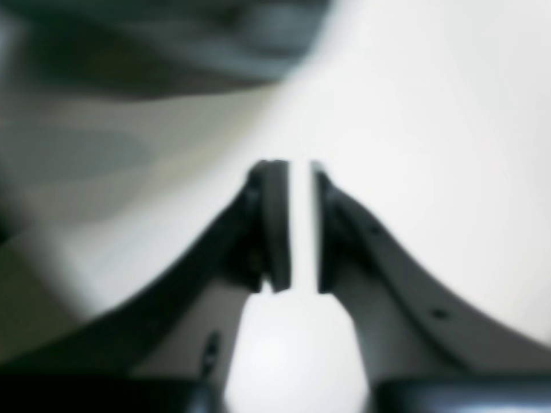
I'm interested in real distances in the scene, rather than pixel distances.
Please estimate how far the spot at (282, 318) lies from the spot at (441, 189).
14.9 centimetres.

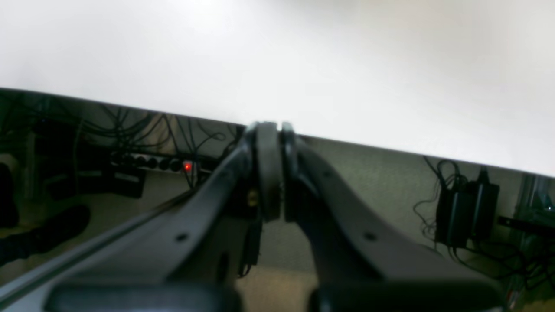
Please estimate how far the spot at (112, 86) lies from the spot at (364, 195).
87.7 centimetres.

